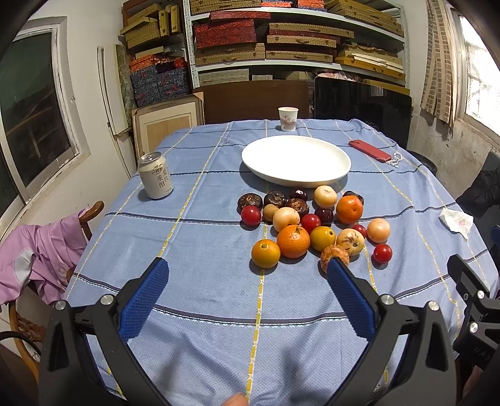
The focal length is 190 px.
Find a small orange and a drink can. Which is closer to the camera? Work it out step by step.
Small orange: pixel (294, 241), depth ≈ 24.0 cm
Drink can: pixel (152, 165), depth ≈ 34.2 cm
Compare the depths: 24.0 < 34.2
Closer to the camera: small orange
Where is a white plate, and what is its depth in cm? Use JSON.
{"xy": [282, 160], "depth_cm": 46.4}
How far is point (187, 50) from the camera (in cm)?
108.0
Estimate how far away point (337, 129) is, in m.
0.674
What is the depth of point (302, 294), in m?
0.209
